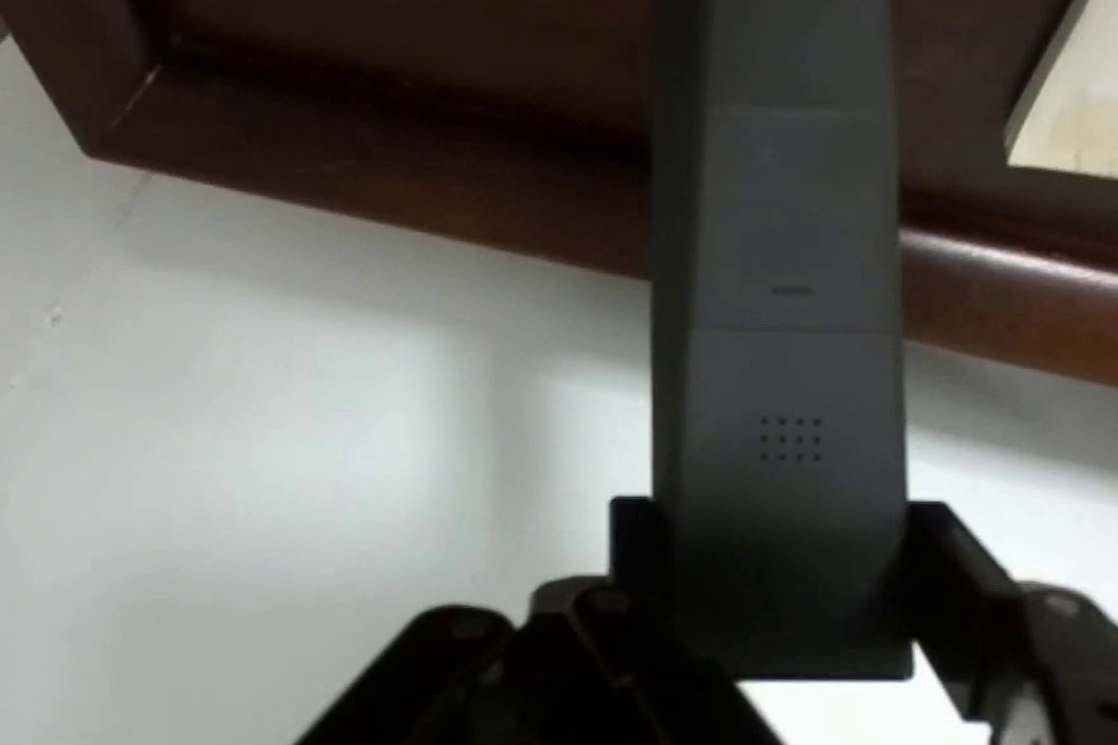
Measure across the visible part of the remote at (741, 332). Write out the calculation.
Actual span ≈ 4.3 cm
Edges: (651, 335), (901, 329)
Apparent span = √((901 − 651)² + (335 − 329)²) = 250 px
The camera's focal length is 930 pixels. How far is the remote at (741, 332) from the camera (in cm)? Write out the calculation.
Distance from the camera = focal length × actual span ÷ apparent span = 930 × 4.3 ÷ 250 = 16.0 cm
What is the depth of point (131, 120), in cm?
30.8
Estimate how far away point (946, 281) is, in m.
0.29
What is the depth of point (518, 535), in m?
0.39
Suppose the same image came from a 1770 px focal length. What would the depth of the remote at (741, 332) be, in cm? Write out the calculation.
Distance from the camera = focal length × actual span ÷ apparent span = 1770 × 4.3 ÷ 250 = 30.4 cm
